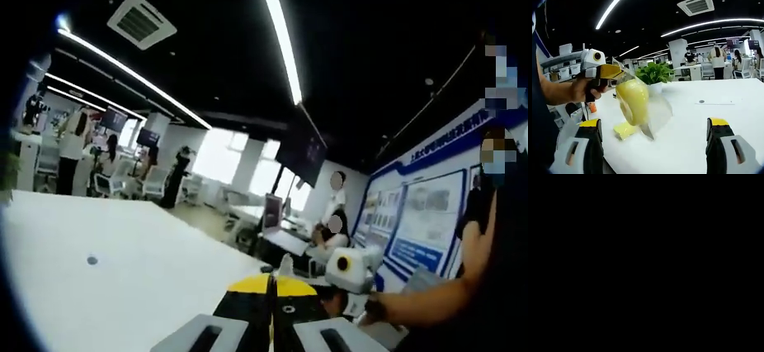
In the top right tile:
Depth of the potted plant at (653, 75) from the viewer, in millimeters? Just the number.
739
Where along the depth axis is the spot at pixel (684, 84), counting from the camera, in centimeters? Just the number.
99.3
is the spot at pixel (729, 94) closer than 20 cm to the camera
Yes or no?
No
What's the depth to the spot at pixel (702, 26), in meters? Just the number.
2.998
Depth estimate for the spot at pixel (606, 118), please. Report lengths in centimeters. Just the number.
57.6
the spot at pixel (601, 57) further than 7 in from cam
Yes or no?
Yes
